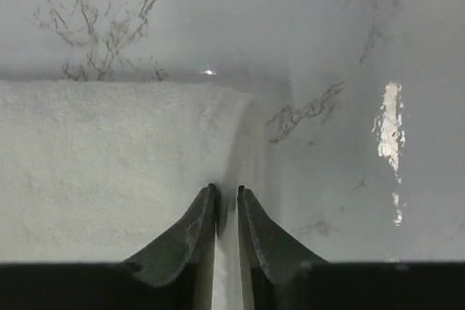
Q: What's the sideways correction so the jaws line up with the towel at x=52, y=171 (cm)?
A: 9.2 to the left
Q: Looking down the gripper's axis, how far ahead of the tips is the towel (cm)? Number only.
A: 3.6
